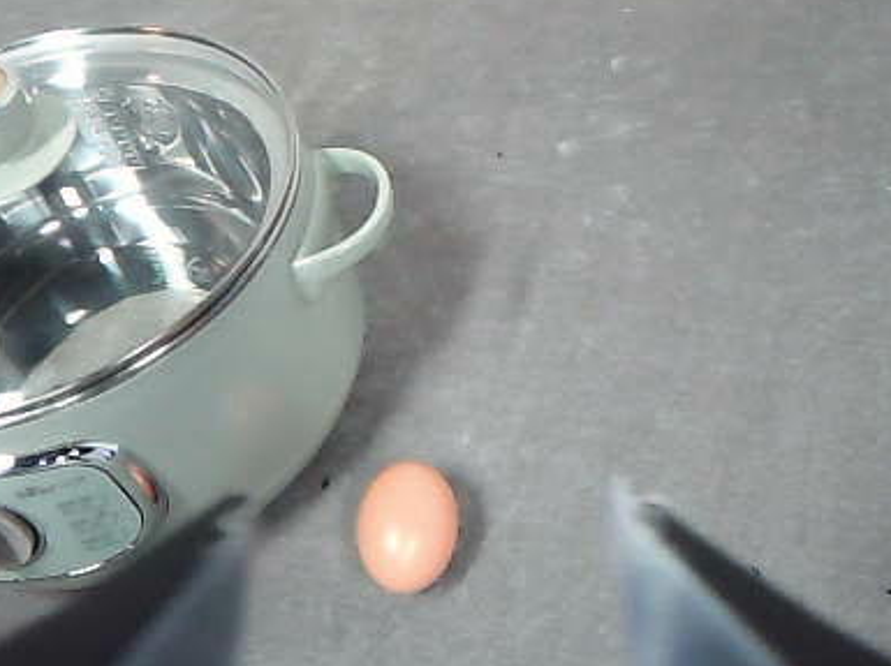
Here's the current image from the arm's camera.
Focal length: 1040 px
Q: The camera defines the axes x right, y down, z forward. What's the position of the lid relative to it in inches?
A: [-7.7, -2.1, 20.1]
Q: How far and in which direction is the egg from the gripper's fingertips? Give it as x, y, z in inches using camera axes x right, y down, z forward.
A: [-0.7, 2.1, 11.6]
